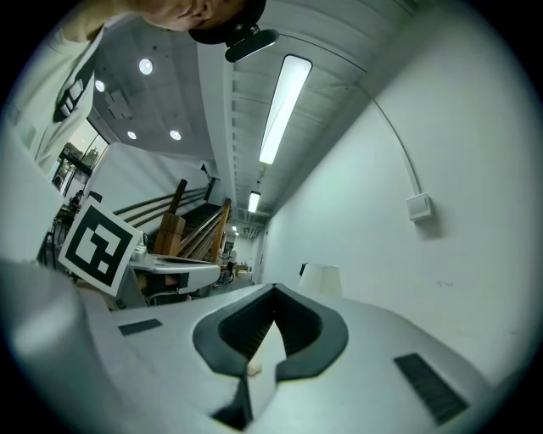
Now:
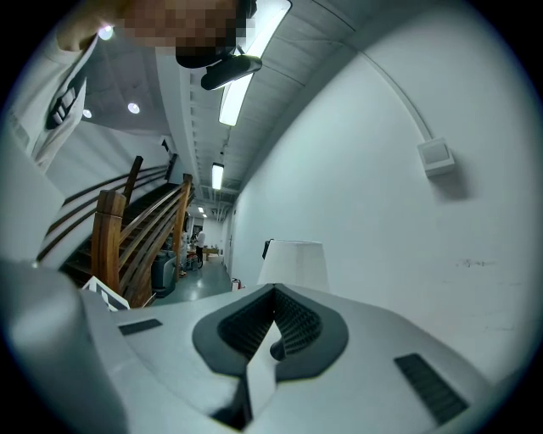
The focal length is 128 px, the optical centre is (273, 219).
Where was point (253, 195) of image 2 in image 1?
[285, 221]
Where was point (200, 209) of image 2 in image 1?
[234, 228]
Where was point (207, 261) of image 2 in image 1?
[236, 276]
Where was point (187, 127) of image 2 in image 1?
[230, 159]
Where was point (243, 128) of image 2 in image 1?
[278, 163]
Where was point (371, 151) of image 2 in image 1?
[377, 199]
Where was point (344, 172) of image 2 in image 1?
[358, 214]
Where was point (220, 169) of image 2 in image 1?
[256, 197]
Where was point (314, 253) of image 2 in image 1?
[333, 274]
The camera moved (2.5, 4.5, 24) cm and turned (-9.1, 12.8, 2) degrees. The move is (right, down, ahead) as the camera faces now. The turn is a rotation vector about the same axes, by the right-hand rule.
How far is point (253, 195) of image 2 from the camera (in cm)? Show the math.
In image 1: (285, 221)
Lens distortion: small
Corrected for the turn = (285, 221) rotated by (9.1, -12.8, -2) degrees = (256, 201)
Disparity in y = 201 − 195 = 6 px, too small to triangulate
Depth by eye ≈ 184.7 cm
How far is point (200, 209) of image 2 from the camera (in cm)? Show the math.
In image 1: (234, 228)
Lens distortion: too large to triangulate
Depth by eye ≈ 375.0 cm
